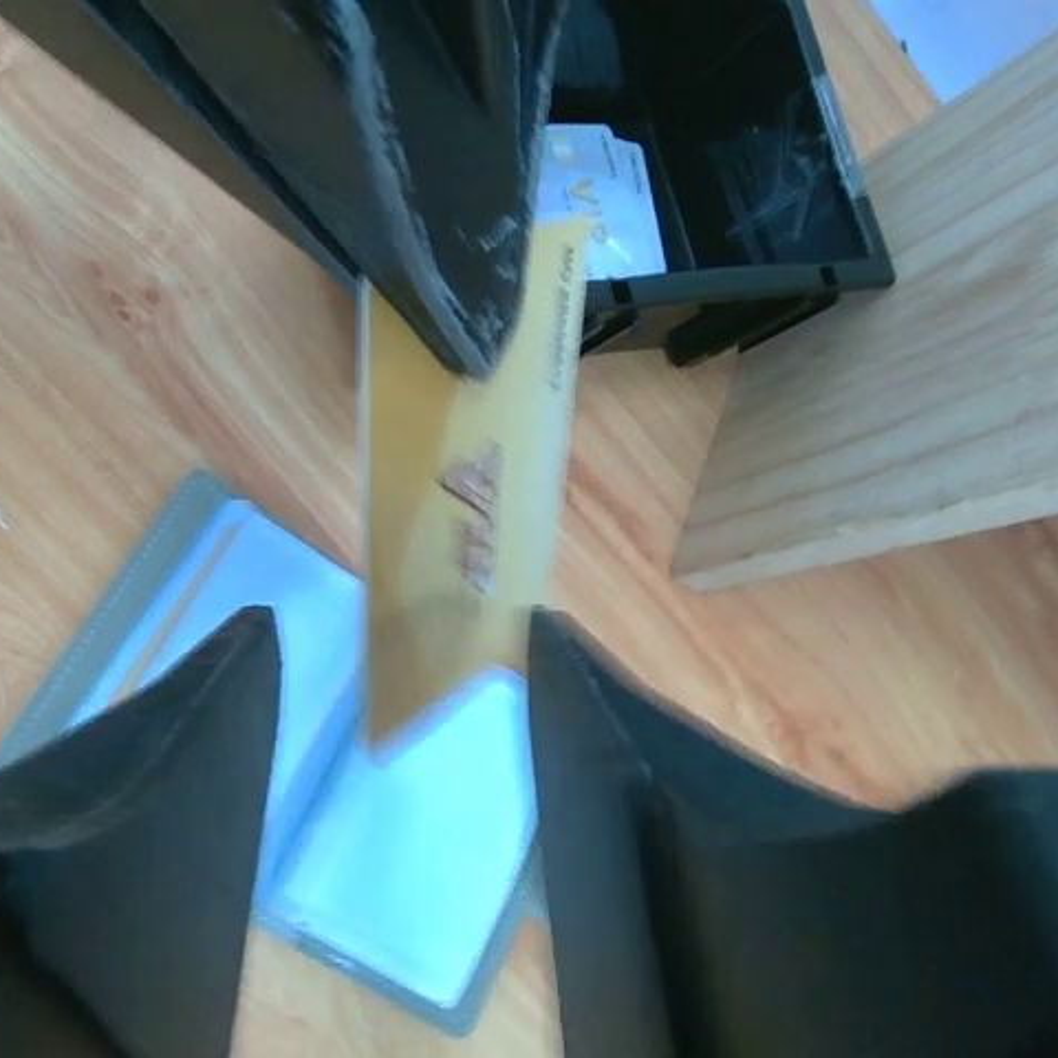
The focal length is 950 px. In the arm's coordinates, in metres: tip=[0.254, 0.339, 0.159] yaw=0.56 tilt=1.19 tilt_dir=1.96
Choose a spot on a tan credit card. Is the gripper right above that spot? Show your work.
Tan credit card: pixel (463, 439)
Spot straight below the gripper: (360, 638)
Offset right in the image ≈ 0.009 m
Offset up in the image ≈ 0.027 m
Image right, in the arm's axes = (cos(yaw), sin(yaw)) = (cos(0.56), sin(0.56)) = (0.847, 0.531)
Image up, in the arm's axes = (-sin(yaw), cos(yaw)) = (-0.531, 0.847)
Move = offset right * image right + offset up * image up = 0.009 * (0.847, 0.531) + 0.027 * (-0.531, 0.847) = (-0.007, 0.028) m
Goal = tip + move = (0.254, 0.339) + (-0.007, 0.028) = (0.247, 0.367) m
Length of the move = sqrt((-0.007)^2 + 0.028^2) = 0.029 m
Lined up (within 0.02 m)? 0.029 >= 0.02, so no
